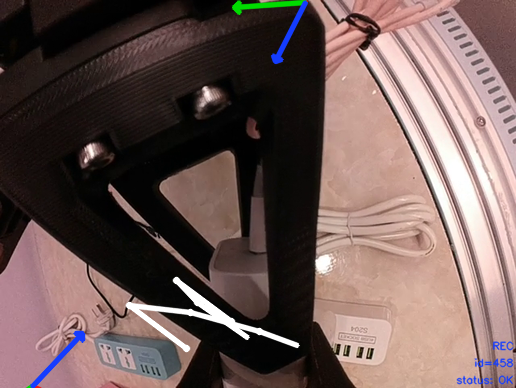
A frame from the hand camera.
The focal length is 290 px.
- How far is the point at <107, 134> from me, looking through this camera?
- around 45 mm
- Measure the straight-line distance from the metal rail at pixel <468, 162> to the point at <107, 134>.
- around 279 mm
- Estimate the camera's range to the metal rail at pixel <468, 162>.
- around 215 mm
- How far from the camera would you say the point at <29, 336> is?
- around 414 mm
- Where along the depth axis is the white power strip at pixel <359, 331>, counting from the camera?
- around 222 mm
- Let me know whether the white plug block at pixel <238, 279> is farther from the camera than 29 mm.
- yep
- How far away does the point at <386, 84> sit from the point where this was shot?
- around 246 mm
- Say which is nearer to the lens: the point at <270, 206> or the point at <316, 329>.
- the point at <270, 206>
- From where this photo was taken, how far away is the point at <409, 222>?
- around 234 mm
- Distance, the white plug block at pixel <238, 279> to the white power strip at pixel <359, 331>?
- around 206 mm
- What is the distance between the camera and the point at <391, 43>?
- around 242 mm
